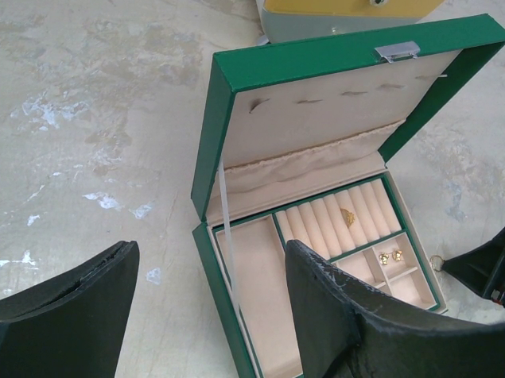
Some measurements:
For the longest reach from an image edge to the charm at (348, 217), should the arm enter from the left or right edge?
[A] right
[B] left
[B]
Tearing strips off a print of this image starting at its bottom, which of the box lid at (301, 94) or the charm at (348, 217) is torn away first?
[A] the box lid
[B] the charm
[B]
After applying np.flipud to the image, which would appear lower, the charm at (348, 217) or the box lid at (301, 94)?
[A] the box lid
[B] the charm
[A]
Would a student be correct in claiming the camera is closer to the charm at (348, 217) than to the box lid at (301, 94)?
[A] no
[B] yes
[A]
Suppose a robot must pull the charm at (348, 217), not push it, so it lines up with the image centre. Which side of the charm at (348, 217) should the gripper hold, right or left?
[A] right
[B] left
[B]
